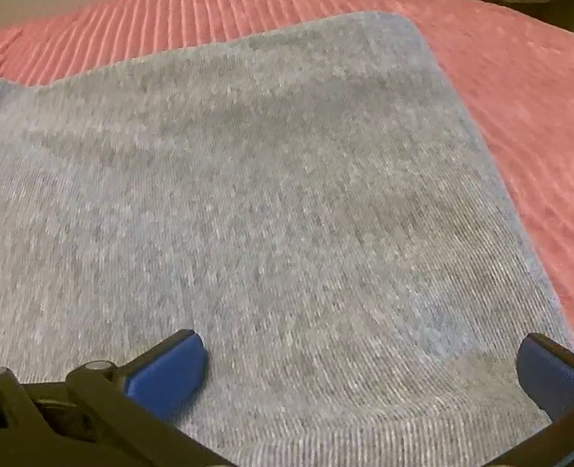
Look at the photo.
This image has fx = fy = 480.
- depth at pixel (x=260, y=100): 0.239 m
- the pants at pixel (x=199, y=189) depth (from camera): 0.192 m
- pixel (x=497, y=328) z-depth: 0.140 m
